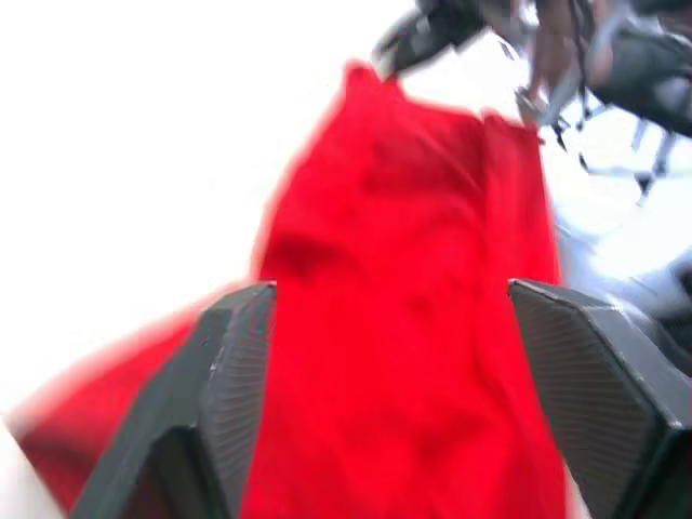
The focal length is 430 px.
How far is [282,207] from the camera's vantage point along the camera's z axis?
0.27 meters

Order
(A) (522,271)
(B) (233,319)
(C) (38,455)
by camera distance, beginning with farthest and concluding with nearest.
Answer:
(A) (522,271) → (C) (38,455) → (B) (233,319)

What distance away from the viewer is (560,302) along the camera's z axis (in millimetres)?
78

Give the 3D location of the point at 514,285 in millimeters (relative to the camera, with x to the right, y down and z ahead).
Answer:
(40, 6, 100)

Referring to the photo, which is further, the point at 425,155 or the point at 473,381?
the point at 425,155

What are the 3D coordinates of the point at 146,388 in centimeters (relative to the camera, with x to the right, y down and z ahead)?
(-2.9, 1.9, 6.2)

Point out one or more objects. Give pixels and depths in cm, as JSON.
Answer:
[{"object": "shirt", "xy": [401, 270], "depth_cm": 25.8}]

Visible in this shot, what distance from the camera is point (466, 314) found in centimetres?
25.1

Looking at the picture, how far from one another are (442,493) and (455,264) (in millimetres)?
132

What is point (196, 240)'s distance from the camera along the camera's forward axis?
0.24 meters

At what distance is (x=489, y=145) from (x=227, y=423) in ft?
1.07

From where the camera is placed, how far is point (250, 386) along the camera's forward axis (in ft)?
0.26

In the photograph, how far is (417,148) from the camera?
0.32 m

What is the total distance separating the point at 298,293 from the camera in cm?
23.7

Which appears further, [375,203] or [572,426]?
[375,203]

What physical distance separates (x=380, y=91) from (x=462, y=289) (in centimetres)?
20.0

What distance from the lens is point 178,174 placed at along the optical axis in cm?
27.4

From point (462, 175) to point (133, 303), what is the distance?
233mm
